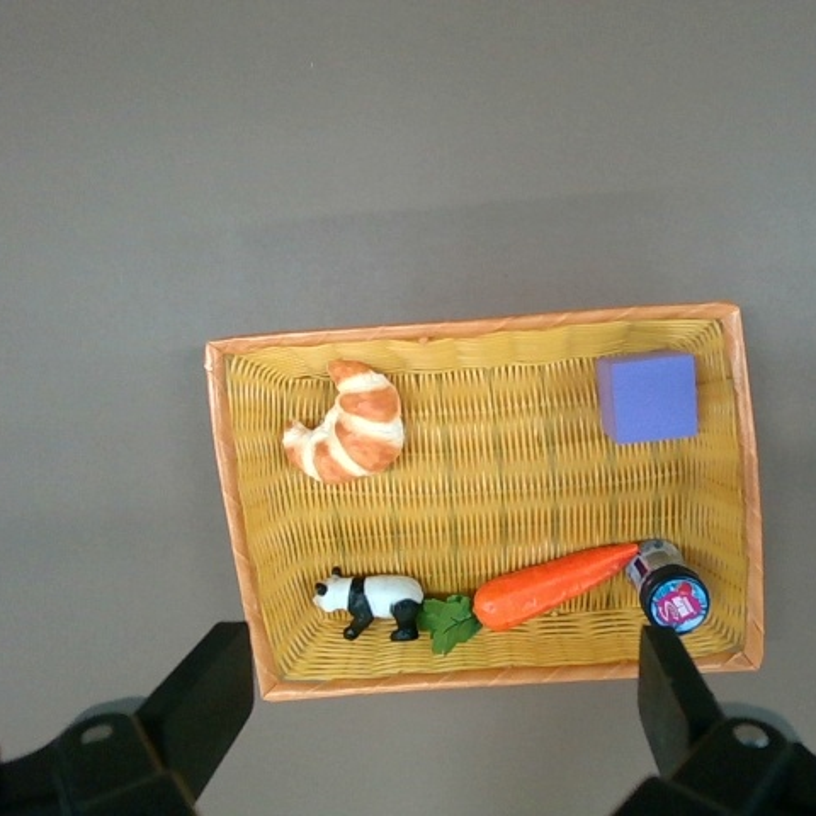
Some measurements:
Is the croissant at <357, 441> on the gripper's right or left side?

I'd say left.

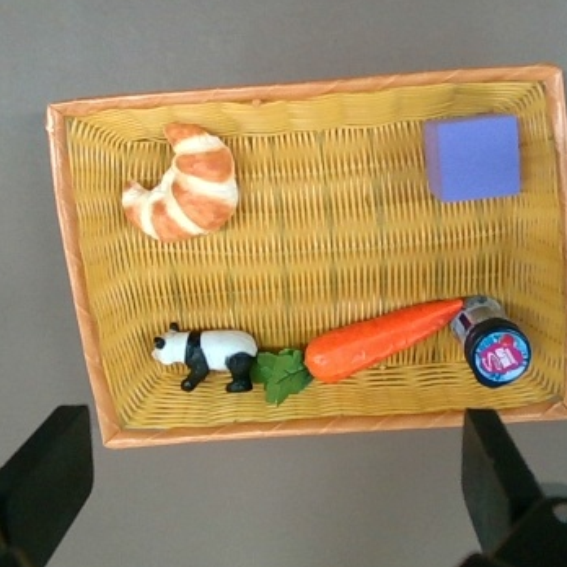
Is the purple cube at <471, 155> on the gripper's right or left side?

I'd say right.

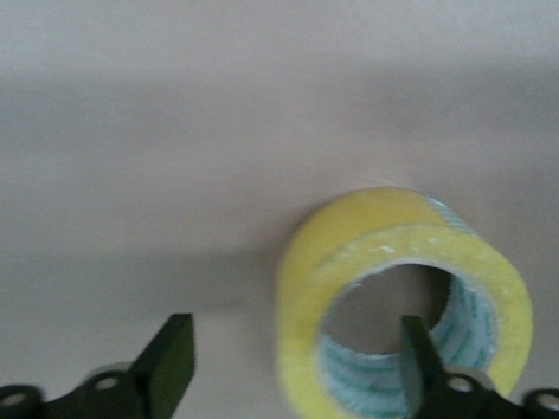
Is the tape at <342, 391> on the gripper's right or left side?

I'd say right.

